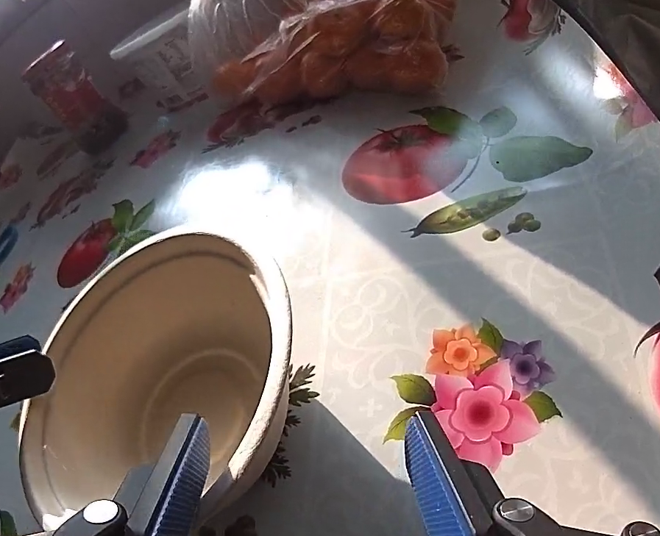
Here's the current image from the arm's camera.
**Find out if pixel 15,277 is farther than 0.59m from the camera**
no

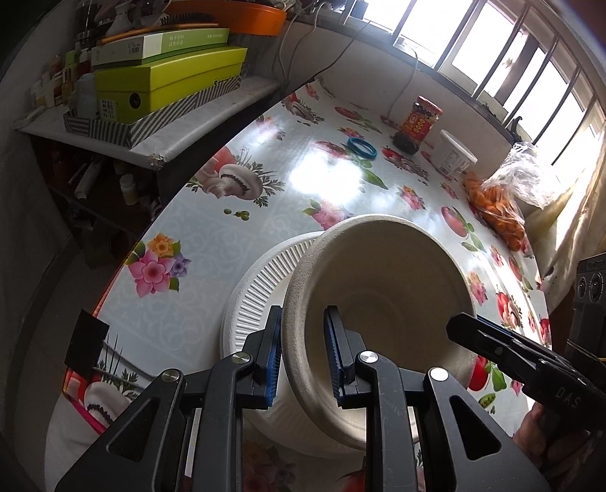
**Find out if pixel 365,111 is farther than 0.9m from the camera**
no

